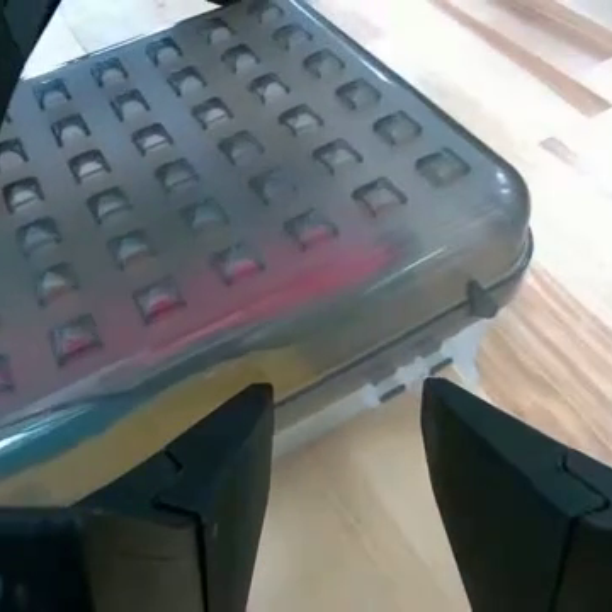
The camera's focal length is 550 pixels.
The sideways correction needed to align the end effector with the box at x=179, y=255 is 0.037 m to the left.
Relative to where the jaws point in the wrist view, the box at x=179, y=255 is 0.025 m up.
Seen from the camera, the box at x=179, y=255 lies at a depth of 0.122 m.
